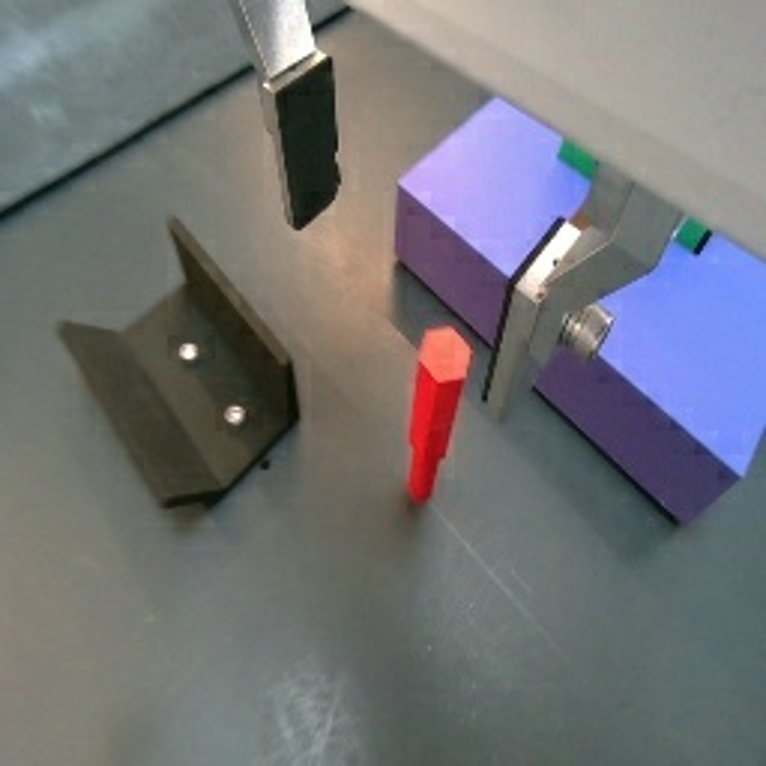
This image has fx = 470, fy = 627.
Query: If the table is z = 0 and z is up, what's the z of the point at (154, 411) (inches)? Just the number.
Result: 0.7
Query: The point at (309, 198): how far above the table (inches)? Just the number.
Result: 5.6
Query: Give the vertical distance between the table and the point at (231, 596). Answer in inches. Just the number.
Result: 0.0
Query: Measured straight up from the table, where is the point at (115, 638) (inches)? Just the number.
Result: 0.0
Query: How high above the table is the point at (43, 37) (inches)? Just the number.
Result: 2.2
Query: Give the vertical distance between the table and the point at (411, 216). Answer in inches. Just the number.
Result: 1.6
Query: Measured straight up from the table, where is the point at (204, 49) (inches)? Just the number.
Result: 0.9
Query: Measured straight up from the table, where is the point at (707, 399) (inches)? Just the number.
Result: 2.1
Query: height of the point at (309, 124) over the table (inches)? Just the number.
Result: 6.4
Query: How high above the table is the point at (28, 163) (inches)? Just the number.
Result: 0.6
